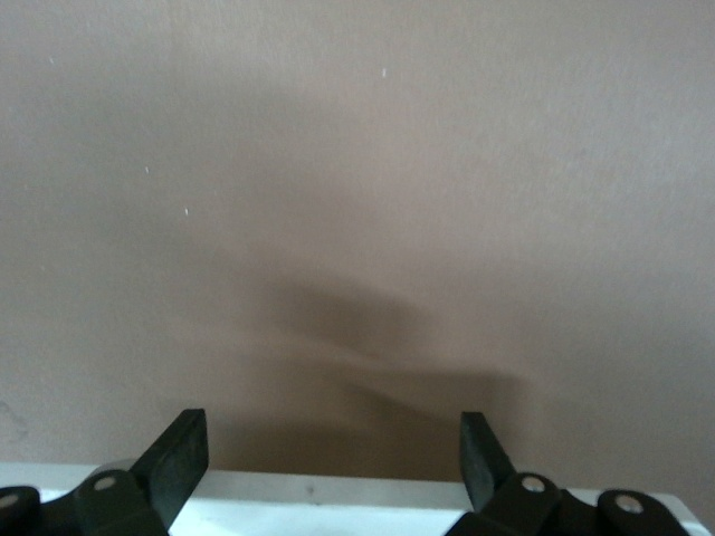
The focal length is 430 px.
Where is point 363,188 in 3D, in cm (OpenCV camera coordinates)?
(0.1, -3.8, 19.4)

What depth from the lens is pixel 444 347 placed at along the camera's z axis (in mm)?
214

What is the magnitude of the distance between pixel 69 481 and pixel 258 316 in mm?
98

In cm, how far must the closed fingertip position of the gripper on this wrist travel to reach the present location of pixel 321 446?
8.1

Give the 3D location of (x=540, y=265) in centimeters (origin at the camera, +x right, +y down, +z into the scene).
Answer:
(8.2, -0.3, 19.9)

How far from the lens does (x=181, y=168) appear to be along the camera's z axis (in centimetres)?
19.8

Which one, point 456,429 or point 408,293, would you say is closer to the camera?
point 408,293

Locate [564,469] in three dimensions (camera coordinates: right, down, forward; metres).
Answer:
(0.109, 0.105, 0.230)

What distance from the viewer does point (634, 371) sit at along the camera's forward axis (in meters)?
0.210

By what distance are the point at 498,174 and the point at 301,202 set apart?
89 millimetres

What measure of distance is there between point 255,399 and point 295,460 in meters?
0.044

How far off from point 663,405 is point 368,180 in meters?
0.185

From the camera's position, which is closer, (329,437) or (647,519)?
(647,519)

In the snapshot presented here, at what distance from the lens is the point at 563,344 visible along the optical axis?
8.23 inches

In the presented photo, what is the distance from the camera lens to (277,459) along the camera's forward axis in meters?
0.242

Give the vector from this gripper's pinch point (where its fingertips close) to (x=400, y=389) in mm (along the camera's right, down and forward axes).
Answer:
(31, -2, 59)

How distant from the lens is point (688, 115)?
0.176 metres

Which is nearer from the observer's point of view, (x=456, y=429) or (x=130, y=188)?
(x=130, y=188)

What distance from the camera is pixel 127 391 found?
0.236m

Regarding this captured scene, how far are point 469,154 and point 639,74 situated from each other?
0.238 ft

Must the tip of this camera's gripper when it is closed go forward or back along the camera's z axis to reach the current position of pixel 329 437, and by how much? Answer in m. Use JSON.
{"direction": "forward", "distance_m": 0.071}

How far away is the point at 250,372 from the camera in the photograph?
22.7 centimetres

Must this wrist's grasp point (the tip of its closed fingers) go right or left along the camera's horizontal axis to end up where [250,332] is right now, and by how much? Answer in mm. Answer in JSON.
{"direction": "left", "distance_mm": 46}

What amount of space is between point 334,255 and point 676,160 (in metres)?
0.153

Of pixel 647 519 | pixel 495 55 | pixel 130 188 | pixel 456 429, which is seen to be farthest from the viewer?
pixel 456 429

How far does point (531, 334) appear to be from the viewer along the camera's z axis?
0.685 ft

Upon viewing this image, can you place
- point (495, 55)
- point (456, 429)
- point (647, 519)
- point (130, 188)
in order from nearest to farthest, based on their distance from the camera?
1. point (647, 519)
2. point (495, 55)
3. point (130, 188)
4. point (456, 429)
